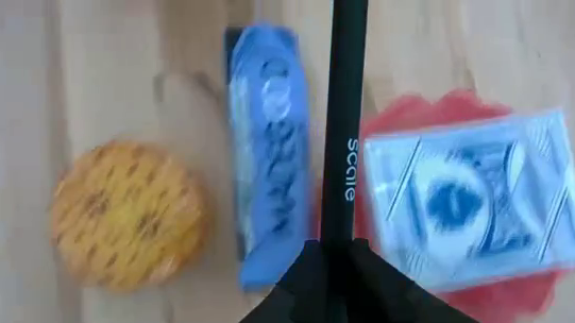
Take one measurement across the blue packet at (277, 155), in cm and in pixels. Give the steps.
True size ≈ 3.7 cm
Opposite edges: (235, 158), (308, 154)
Size in pixels = √((308 − 235)² + (158 − 154)²) = 73 px
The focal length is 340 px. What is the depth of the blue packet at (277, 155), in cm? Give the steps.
Depth = focal length × true size ÷ size in pixels = 340 × 3.7 ÷ 73 = 17.2 cm
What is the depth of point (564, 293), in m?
0.19
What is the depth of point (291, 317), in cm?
6.0
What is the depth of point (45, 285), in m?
0.17
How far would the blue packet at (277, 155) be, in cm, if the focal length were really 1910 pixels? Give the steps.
Depth = focal length × true size ÷ size in pixels = 1910 × 3.7 ÷ 73 = 96.8 cm
